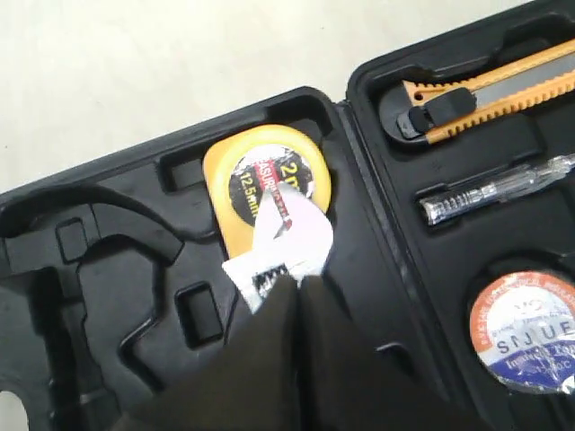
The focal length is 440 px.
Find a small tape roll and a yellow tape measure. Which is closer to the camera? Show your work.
Small tape roll: at (522, 321), depth ≈ 19.5 cm
Yellow tape measure: at (260, 157), depth ≈ 22.0 cm
Compare the depths: 19.5 < 22.0
Closer to the camera: small tape roll
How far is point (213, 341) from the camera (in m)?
0.215
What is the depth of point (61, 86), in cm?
25.8
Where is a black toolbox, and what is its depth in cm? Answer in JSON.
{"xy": [120, 301], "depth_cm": 21.9}
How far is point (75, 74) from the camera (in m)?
0.259
